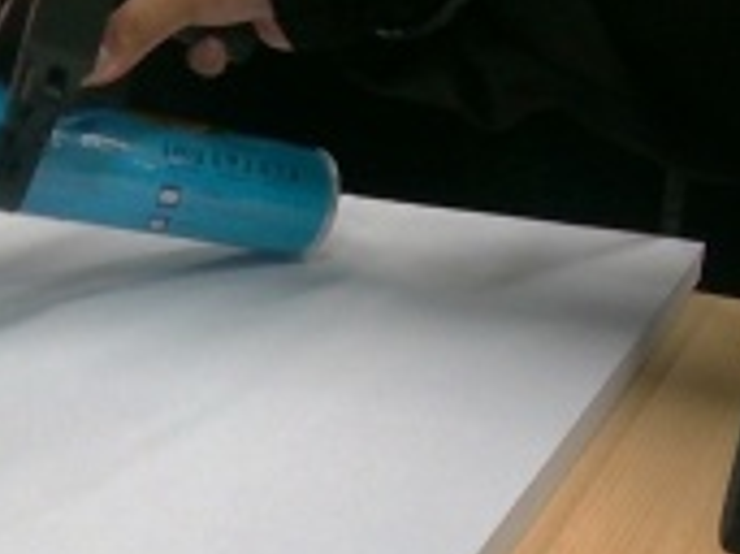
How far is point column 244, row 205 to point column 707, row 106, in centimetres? The distance is about 21.0 cm.
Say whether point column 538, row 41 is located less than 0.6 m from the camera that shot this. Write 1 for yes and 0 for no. 1
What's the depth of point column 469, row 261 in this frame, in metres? Approximately 0.532 m.
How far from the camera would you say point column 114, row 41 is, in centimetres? I'd estimate 40.3 cm.
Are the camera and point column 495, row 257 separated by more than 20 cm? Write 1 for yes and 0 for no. 1
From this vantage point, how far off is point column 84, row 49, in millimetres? Point column 84, row 49 sits about 368 mm away.
